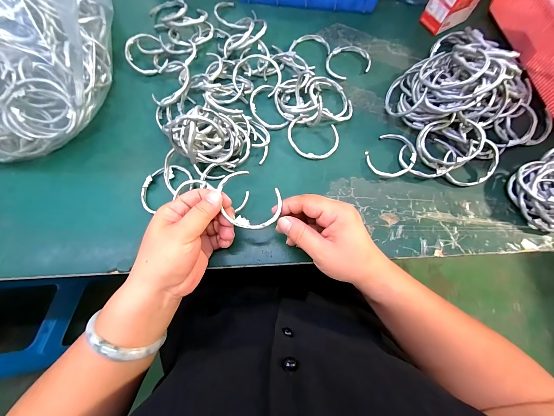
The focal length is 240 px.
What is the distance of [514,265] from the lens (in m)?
1.006

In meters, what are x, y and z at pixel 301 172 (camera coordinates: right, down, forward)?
(0.032, -0.046, 0.314)

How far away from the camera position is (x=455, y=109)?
11.06 inches

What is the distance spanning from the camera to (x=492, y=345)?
0.753 ft

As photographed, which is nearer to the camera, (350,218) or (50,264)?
(350,218)

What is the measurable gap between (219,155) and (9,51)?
0.245 m

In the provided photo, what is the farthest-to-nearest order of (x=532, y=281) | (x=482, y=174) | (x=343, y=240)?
1. (x=532, y=281)
2. (x=482, y=174)
3. (x=343, y=240)

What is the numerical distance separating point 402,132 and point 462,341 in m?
0.251

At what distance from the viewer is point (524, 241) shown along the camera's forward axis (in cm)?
29.4

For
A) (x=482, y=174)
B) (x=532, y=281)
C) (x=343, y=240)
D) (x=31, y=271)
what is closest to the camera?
(x=343, y=240)

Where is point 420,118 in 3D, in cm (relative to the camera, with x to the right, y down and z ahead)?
(18.7, -11.6, 31.5)

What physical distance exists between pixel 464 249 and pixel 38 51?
1.835 ft

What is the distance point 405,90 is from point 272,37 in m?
0.219

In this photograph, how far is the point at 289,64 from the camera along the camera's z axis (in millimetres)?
356

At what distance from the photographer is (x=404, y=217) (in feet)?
0.982

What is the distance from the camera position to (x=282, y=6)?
39.9 centimetres

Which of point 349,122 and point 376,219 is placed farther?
point 349,122

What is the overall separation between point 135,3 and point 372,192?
0.484m

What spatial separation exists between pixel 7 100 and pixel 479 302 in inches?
55.60

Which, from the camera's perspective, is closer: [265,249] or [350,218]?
[350,218]

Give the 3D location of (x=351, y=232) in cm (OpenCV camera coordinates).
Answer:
(6.7, 2.2, 21.8)

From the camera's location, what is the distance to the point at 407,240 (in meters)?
0.294

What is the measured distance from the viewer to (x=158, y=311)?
21.7 cm
